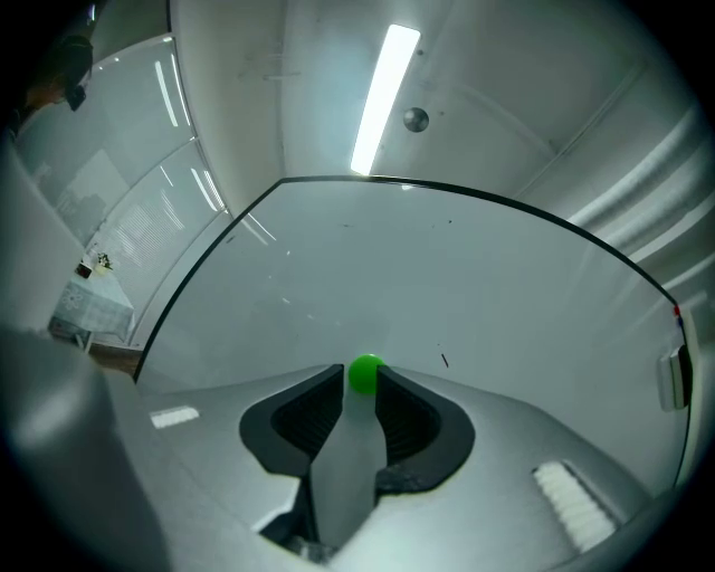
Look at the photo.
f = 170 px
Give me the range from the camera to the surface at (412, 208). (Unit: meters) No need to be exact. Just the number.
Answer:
0.2
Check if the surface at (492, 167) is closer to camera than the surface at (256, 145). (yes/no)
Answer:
Yes.
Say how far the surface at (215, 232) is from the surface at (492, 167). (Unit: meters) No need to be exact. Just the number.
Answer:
3.5
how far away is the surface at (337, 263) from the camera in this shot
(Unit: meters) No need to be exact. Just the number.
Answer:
0.2
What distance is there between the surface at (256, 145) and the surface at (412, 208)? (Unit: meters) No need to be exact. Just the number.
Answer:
3.0
